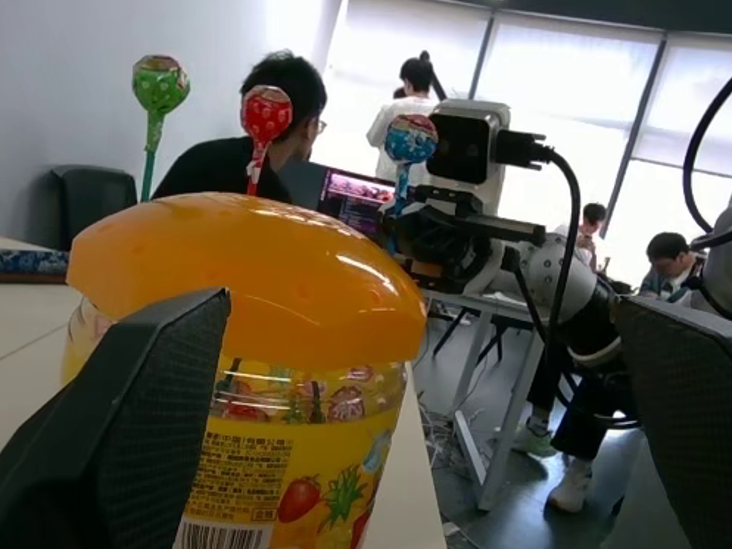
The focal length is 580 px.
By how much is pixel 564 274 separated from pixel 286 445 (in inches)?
10.79

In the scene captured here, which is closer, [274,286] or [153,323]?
[153,323]

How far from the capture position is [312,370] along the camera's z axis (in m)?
0.19

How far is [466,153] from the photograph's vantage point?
0.37 metres

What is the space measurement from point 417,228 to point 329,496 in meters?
0.20

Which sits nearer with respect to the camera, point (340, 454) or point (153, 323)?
point (153, 323)

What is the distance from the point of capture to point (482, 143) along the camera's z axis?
1.207 feet

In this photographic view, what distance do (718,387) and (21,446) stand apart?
81mm

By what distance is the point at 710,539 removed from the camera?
7.2 cm

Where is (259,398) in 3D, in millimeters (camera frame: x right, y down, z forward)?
(-33, 39, 185)

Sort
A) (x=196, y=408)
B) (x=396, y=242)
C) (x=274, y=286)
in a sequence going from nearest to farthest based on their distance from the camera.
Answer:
(x=196, y=408), (x=274, y=286), (x=396, y=242)

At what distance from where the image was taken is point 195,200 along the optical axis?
0.21 m

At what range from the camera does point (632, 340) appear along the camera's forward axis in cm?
9.5

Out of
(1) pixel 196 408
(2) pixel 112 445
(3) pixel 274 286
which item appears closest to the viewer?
(2) pixel 112 445

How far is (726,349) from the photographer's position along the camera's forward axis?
0.230ft

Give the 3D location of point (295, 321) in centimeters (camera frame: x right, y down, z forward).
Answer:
(-2.2, 1.5, 18.3)

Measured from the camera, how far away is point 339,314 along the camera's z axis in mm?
189

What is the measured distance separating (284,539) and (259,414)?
49mm

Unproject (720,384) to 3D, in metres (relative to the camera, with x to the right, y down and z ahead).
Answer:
(0.044, 0.014, 0.070)

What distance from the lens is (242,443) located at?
0.606 ft

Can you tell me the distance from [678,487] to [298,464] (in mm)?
136

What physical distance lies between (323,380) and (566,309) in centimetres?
28.7

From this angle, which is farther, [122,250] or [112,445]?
[122,250]
